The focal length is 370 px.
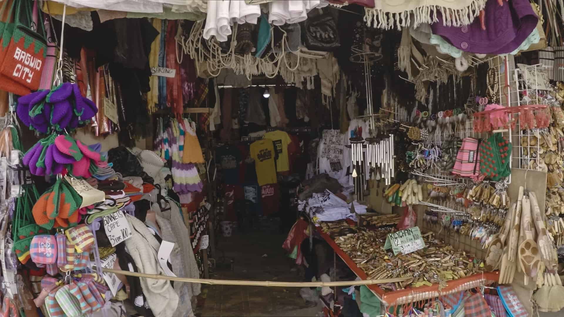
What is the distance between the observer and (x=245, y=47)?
2740 millimetres

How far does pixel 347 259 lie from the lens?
3484mm

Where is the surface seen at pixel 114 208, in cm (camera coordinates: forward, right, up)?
(260, -118, -35)

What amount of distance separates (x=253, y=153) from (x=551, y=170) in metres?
5.79

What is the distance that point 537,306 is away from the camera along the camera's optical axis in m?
2.71

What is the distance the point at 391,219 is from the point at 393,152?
4.30 ft

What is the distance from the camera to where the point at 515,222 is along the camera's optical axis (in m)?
2.62

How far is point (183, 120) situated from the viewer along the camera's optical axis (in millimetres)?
4477

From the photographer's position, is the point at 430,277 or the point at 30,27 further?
the point at 430,277

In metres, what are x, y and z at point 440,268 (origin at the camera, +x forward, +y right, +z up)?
(2.97, 1.28, -0.89)

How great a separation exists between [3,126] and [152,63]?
1.34 metres

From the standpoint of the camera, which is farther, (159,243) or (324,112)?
(324,112)

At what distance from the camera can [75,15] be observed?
2186 mm

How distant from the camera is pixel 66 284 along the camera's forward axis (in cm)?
221

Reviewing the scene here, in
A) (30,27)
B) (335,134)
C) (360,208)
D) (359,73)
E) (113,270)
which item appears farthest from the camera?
(335,134)

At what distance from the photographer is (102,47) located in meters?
2.76

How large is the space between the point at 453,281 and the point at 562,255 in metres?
1.00

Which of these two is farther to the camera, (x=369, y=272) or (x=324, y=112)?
(x=324, y=112)

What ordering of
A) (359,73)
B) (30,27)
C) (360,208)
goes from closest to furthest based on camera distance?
(30,27)
(359,73)
(360,208)

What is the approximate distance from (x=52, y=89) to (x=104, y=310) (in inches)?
62.3

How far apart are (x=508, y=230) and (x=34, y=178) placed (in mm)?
3239

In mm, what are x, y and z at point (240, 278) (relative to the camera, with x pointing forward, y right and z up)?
(5871, -661, -1930)

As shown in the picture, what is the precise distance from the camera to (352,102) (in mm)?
5238
